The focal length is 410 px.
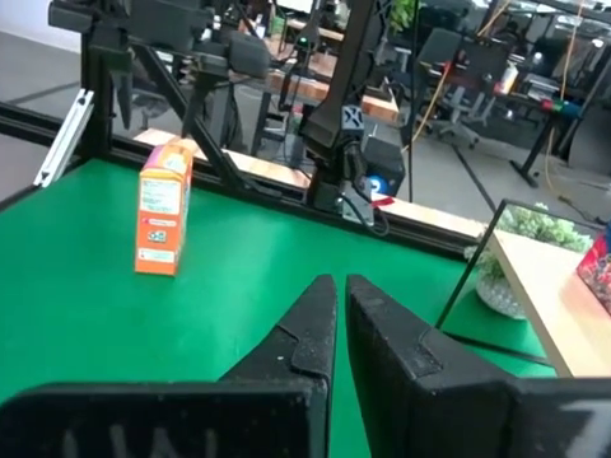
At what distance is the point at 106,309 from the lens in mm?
393

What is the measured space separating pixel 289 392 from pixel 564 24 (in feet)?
15.97

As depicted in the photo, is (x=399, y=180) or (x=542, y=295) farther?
(x=399, y=180)

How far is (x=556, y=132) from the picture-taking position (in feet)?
14.34

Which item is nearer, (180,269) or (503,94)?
(180,269)

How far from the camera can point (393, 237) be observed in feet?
2.12

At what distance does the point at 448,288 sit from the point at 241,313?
30.4cm

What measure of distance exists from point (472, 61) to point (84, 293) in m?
3.97

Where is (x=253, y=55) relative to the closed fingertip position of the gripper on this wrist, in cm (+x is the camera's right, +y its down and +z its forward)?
(-5.8, -17.7, 26.9)

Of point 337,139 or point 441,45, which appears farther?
point 441,45

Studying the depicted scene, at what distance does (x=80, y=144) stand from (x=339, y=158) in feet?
1.28

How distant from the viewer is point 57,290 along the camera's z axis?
0.40 m

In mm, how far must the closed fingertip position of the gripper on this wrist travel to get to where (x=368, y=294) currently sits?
19

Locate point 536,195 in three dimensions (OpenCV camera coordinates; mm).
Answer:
(2109, -308, 3736)

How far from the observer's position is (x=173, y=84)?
0.58 m

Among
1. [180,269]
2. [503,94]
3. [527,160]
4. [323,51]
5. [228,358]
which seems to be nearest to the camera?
[228,358]

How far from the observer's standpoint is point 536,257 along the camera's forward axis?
0.38 metres

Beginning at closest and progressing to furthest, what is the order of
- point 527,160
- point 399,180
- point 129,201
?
1. point 129,201
2. point 399,180
3. point 527,160

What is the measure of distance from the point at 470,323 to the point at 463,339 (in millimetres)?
35

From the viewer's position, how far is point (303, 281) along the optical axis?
509mm

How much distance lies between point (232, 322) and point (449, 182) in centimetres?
339.9

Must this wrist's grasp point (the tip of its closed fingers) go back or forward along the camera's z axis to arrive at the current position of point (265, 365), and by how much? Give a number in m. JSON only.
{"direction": "back", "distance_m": 0.047}

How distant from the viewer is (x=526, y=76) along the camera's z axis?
397.3 centimetres

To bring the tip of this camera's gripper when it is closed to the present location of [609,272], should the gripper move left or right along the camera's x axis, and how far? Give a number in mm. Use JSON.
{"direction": "right", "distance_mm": 238}

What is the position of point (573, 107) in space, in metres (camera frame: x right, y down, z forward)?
(2.736, -1.241, 4.158)

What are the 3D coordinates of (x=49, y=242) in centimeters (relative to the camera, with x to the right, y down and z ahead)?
(-28.2, 1.5, 45.3)

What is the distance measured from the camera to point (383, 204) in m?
0.74
